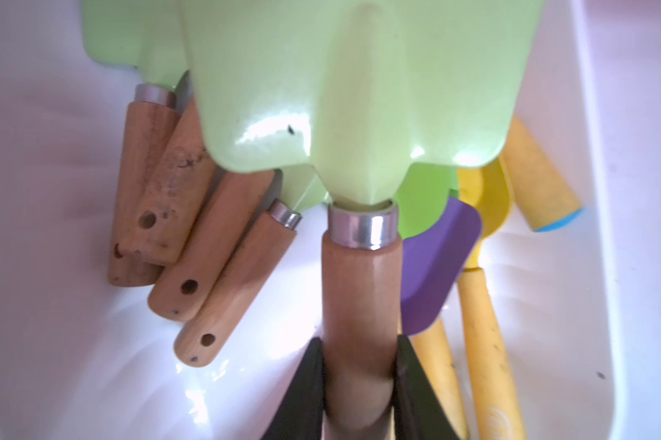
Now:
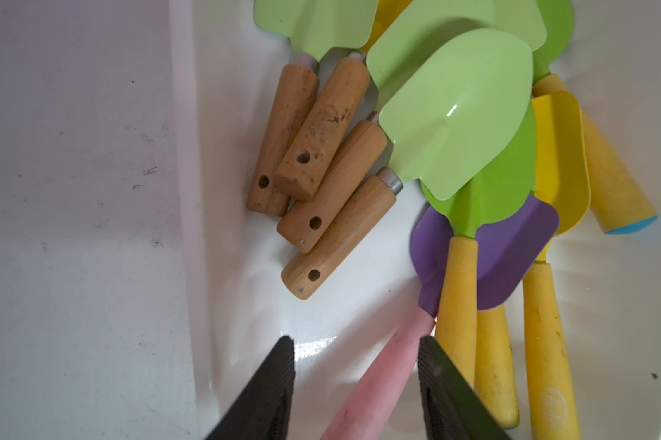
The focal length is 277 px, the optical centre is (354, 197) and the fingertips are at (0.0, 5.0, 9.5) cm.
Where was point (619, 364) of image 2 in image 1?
[566, 363]
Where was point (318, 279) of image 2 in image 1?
[215, 342]
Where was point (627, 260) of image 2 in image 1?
[560, 256]
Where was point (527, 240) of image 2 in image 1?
[451, 251]
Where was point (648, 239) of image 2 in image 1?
[577, 233]
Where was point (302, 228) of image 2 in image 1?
[172, 297]
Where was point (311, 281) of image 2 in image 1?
[205, 346]
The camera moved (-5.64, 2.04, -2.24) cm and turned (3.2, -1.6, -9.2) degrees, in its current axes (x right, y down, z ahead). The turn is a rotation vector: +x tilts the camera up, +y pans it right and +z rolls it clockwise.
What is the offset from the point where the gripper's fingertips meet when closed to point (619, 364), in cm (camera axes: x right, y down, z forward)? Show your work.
Match in image 1: (566, 363)
Lens distortion: small
With the camera's turn undone = (566, 363) rotated by (-3.2, 1.6, 9.2) degrees = (555, 424)
Shift in x = 555 − 619 = -64 px
Pixels from centre = 555 − 354 = 201 px
Depth = (focal length × move right − pixels from centre × move ahead) / shift = (277 × (-5.64) − 201 × (-2.24)) / (-64) = (-1562.28 − (-450.24)) / (-64) = -1112.04 / (-64) = 17.4 cm
Right of the camera ≈ 16.7 cm
Down from the camera ≈ 9.9 cm
From the fingertips = (right, down, depth) − fingertips = (16.7, 9.9, 17.4) − (0.0, 5.0, 9.5) = (16.7, 4.9, 7.9) cm
Between the fingers? no
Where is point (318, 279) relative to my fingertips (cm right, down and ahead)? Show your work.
Match in image 1: (215, 342)
Lens distortion: small
With the camera's turn undone = (215, 342) rotated by (-3.2, 1.6, 9.2) degrees = (198, 336)
Shift in x = 198 − 318 = -120 px
Pixels from centre = 198 − 354 = -156 px
Depth = (focal length × move right − pixels from centre × move ahead) / shift = (277 × (-5.64) − (-156) × (-2.24)) / (-120) = (-1562.28 − 349.44) / (-120) = -1911.72 / (-120) = 15.9 cm
Right of the camera ≈ -2.0 cm
Down from the camera ≈ 4.4 cm
From the fingertips = (right, down, depth) − fingertips = (-2.0, 4.4, 15.9) − (0.0, 5.0, 9.5) = (-2.0, -0.6, 6.4) cm
Between the fingers? no
